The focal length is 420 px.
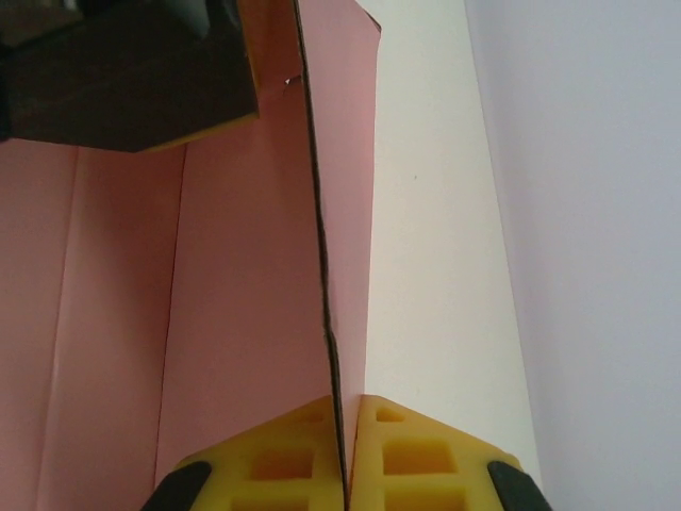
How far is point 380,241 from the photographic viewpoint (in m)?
0.284

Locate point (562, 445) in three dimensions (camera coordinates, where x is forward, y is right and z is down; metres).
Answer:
(0.563, 0.301, 0.260)

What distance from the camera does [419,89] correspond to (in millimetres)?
340

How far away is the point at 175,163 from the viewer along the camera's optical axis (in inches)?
7.00

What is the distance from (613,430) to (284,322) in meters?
0.544

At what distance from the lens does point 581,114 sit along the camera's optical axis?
0.428 m

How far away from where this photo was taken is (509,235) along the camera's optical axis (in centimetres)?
51.4

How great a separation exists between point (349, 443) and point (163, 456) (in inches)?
5.83

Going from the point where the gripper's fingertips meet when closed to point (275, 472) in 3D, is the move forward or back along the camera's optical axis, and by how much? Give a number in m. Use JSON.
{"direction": "back", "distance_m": 0.025}

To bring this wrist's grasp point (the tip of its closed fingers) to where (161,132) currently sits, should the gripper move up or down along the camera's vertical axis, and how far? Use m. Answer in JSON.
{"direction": "up", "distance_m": 0.062}

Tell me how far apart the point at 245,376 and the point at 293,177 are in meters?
0.078

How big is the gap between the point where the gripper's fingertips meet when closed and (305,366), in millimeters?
58

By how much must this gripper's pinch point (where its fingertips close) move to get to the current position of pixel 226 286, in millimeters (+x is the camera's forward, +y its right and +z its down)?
(74, -48, -23)

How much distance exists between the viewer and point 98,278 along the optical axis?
15.8 centimetres

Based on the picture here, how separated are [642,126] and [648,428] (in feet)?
1.143

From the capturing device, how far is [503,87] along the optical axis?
46.5cm

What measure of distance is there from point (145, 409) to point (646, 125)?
479 millimetres

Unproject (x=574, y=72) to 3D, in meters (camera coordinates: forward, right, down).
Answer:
(0.421, 0.237, -0.186)

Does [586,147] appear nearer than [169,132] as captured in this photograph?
No

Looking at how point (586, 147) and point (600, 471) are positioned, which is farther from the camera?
point (600, 471)

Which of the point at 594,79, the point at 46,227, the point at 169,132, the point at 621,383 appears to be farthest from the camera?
the point at 621,383

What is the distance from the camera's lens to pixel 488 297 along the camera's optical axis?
42.7 cm

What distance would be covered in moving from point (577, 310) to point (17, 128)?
0.549 meters

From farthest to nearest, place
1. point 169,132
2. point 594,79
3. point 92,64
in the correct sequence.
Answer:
point 594,79
point 169,132
point 92,64

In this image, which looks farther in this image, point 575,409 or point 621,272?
point 575,409

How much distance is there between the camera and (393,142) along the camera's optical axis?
1.000 ft

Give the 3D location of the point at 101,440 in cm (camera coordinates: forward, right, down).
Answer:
(16.0, -9.4, 7.2)
